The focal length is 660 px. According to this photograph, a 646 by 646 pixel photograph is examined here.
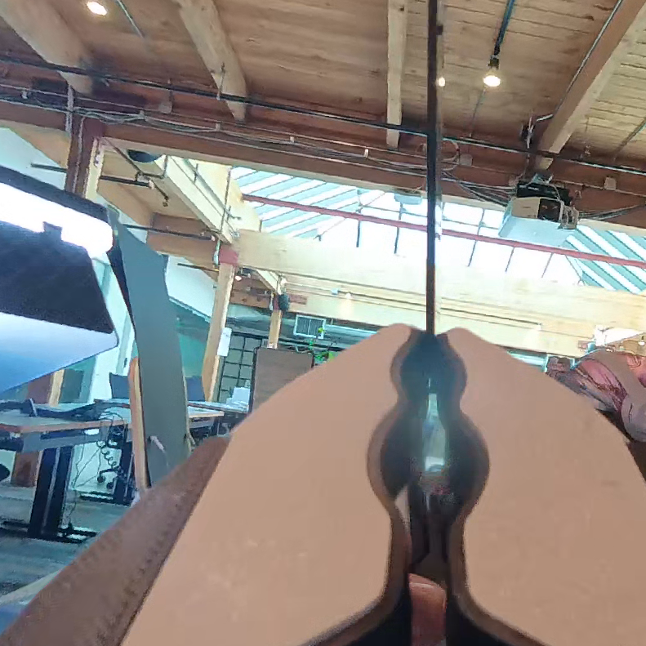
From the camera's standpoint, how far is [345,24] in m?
4.415

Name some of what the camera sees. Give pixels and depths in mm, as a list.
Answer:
- strip (433, 20): 222 mm

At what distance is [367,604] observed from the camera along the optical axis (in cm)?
6.9

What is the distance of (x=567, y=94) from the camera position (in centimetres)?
454.3

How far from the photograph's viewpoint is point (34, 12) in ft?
15.993

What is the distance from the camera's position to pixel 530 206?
187.54 inches

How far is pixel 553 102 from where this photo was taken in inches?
185.94

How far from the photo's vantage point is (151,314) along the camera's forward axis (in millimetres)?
1245

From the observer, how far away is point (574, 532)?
7.4 centimetres
